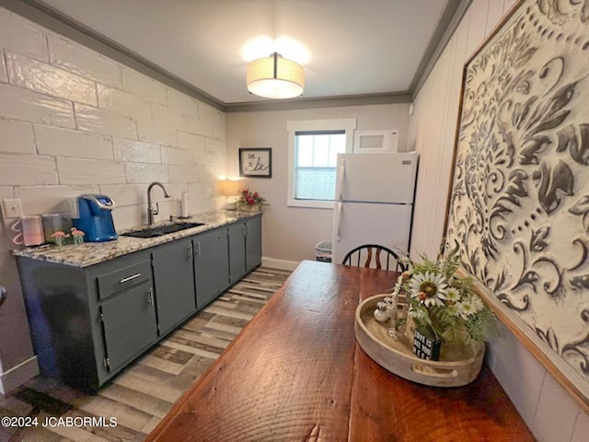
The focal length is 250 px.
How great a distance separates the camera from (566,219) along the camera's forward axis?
21.5 inches

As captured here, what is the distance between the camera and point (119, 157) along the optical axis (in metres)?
2.19

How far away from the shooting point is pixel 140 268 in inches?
70.3

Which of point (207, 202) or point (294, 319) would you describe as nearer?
point (294, 319)

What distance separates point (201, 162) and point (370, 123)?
2252 mm

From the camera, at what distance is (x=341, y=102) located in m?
3.25

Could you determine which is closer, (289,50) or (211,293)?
(289,50)

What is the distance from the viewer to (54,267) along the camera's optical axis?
1.49 metres

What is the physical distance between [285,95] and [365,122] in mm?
1484

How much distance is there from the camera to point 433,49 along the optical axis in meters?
1.99

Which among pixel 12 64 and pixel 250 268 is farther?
pixel 250 268

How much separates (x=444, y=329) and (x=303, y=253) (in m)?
2.96

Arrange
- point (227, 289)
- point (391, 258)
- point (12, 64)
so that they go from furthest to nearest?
point (227, 289)
point (391, 258)
point (12, 64)

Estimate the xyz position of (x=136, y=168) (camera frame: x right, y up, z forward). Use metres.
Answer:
(-1.50, 0.50, 2.36)

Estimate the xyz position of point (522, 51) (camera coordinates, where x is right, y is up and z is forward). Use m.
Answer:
(0.69, 0.52, 0.76)

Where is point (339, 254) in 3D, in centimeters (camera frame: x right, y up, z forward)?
(48, -36, 266)

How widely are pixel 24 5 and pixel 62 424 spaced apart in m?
2.50

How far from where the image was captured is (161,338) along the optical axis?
2.05m

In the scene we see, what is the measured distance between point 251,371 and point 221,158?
11.0 ft

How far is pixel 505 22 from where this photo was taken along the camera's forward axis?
0.88 m

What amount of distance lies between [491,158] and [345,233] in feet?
5.74

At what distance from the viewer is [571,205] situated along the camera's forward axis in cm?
53

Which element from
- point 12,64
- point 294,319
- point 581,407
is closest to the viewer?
point 581,407
